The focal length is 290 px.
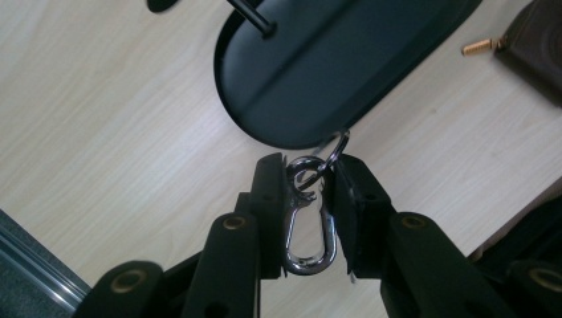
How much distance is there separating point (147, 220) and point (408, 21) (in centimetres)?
34.3

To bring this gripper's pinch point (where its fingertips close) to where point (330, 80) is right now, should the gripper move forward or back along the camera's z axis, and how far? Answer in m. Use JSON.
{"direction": "forward", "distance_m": 0.181}

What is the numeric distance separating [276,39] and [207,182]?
164 millimetres

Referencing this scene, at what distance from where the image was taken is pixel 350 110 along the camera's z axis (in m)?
0.298

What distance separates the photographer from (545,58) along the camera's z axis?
27.0cm

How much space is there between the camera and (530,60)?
10.64 inches

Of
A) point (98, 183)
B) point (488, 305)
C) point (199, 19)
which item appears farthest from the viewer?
point (98, 183)

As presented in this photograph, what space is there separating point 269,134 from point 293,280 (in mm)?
166

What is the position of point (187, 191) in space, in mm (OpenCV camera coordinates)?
(-99, 36, 308)

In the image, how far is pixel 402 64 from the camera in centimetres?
29.2

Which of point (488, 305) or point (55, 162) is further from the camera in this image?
point (55, 162)

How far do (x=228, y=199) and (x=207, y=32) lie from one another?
0.569 feet

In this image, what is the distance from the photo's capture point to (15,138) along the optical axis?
0.300 meters

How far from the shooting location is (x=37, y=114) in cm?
29.7

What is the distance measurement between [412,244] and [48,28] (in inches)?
14.73

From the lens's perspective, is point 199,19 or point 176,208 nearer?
point 199,19

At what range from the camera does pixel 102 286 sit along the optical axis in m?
0.054

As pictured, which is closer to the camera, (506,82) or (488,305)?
(488,305)

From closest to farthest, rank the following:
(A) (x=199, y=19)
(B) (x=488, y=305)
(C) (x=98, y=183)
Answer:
(B) (x=488, y=305) < (A) (x=199, y=19) < (C) (x=98, y=183)

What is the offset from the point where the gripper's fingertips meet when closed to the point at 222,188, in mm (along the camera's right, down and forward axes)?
(-73, 26, 196)

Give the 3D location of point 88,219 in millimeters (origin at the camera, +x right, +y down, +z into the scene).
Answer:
(-210, 67, 312)

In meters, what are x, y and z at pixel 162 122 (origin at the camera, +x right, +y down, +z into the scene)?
(-0.122, -0.038, 0.299)

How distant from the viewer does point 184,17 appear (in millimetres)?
286

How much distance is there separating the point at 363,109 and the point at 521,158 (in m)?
0.181

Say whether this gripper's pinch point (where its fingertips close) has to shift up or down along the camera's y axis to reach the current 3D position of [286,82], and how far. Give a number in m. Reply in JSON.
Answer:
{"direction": "up", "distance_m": 0.084}

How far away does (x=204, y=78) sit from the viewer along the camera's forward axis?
0.294 metres

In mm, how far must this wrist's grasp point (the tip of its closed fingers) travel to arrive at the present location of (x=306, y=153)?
192
